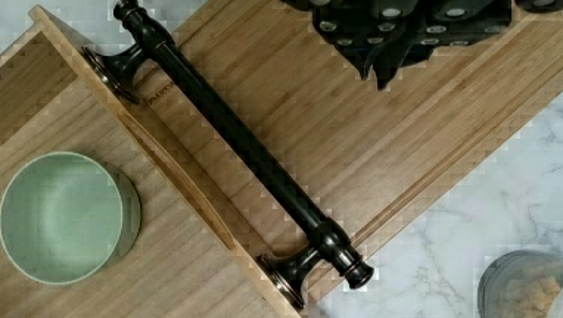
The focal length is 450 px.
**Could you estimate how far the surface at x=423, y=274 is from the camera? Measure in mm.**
439

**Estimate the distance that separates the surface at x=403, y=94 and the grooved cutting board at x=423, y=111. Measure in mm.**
25

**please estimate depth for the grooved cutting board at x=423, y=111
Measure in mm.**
440

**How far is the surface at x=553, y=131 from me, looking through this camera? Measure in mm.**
438

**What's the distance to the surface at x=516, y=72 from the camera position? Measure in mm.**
435

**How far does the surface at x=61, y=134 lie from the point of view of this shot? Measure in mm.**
450

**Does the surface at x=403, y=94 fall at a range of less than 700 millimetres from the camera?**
yes

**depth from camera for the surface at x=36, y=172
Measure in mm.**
396

